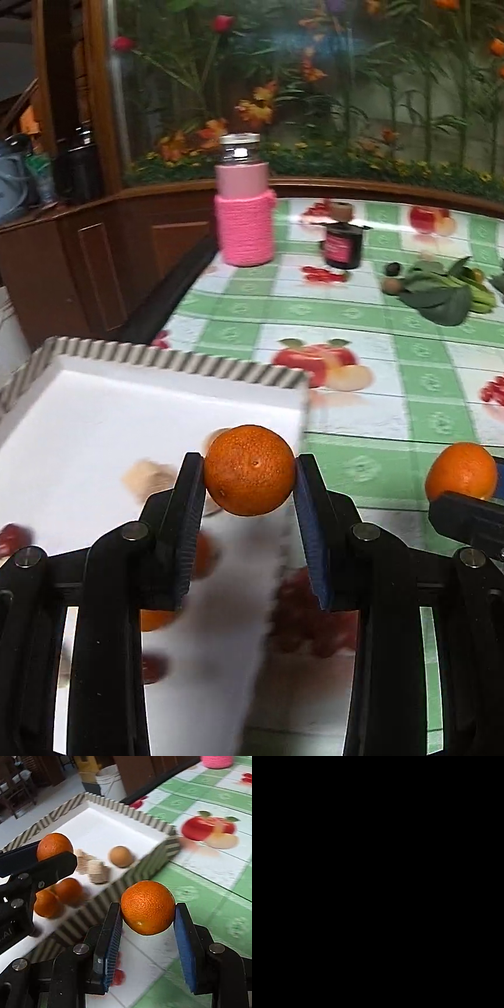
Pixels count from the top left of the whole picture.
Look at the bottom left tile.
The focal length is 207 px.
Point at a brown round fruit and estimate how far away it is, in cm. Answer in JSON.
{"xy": [120, 856], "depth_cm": 24.6}
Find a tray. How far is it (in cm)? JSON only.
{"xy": [109, 820], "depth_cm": 34.1}
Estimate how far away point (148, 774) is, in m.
1.501
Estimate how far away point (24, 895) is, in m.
0.098
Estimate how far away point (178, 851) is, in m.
0.267
